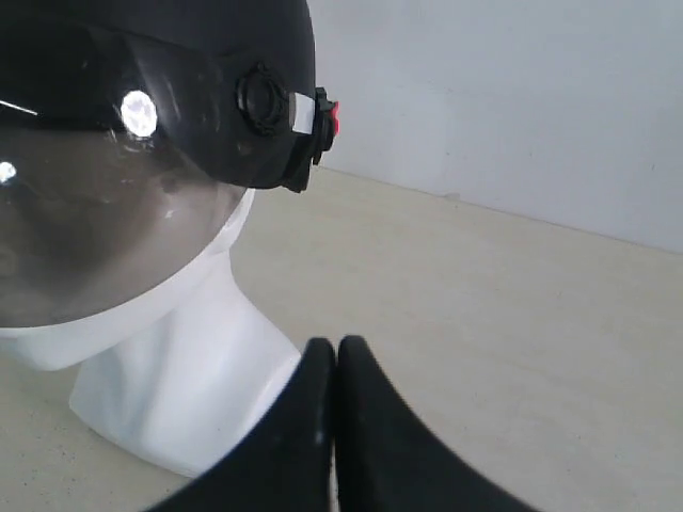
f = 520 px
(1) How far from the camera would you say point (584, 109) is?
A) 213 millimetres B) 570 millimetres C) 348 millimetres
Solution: B) 570 millimetres
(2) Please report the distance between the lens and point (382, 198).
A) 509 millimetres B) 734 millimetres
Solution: B) 734 millimetres
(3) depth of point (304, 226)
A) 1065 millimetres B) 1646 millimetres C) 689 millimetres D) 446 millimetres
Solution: C) 689 millimetres
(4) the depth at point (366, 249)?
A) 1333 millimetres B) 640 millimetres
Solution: B) 640 millimetres
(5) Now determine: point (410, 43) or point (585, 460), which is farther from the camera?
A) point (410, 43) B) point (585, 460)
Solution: A) point (410, 43)
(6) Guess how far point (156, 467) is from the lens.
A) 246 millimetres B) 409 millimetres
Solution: B) 409 millimetres
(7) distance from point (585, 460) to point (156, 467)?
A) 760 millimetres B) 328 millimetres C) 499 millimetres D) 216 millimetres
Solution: B) 328 millimetres
